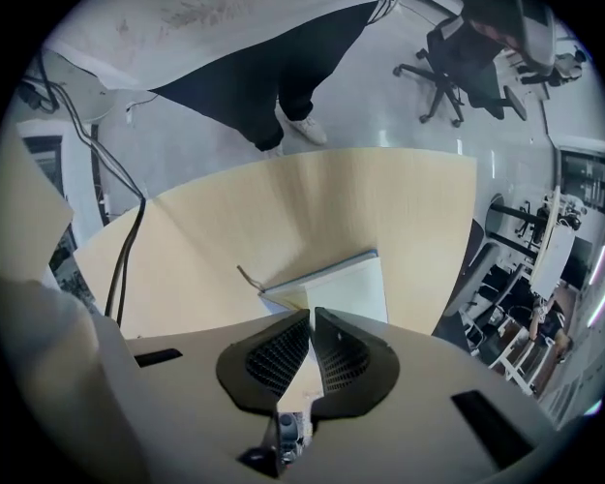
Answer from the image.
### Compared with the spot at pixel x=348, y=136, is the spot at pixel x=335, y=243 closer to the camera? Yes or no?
Yes.

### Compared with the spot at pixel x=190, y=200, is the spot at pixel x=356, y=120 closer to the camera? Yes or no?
No.

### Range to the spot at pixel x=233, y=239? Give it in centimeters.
15.2 centimeters.

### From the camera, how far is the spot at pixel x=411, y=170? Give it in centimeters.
12.6 centimeters.

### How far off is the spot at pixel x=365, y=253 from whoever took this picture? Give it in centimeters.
15.9 centimeters.

